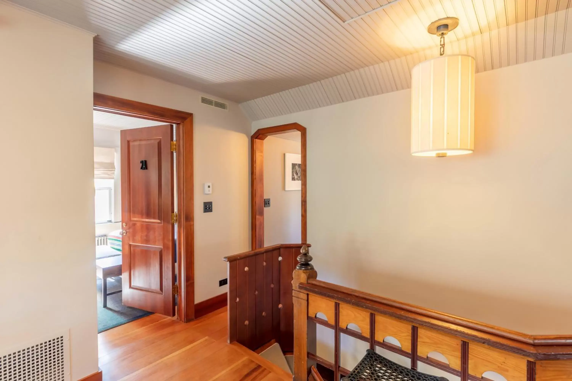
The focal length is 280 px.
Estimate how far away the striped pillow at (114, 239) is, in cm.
409.4
